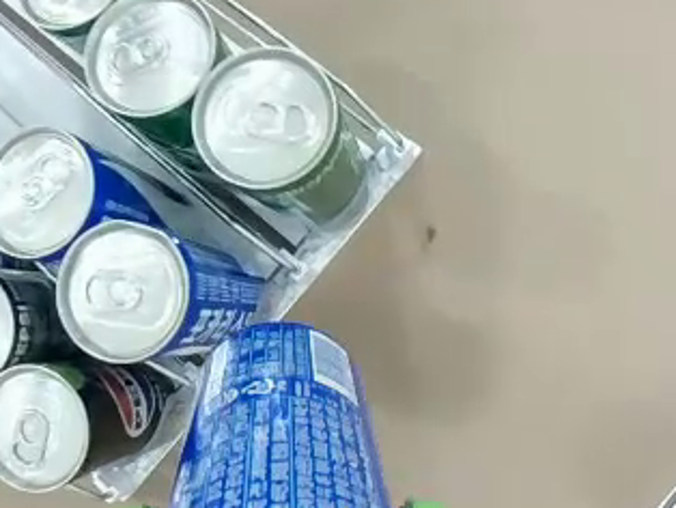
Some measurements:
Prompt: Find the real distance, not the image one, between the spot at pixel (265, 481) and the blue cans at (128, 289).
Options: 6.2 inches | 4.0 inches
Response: 6.2 inches

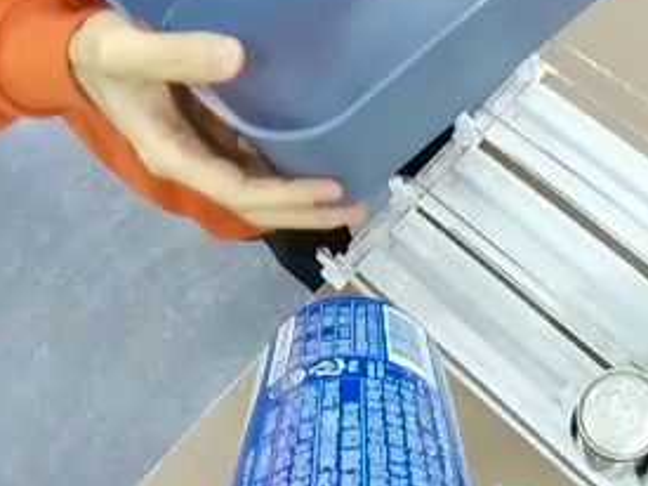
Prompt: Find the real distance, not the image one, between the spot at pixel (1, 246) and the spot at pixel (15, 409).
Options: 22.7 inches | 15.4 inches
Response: 15.4 inches

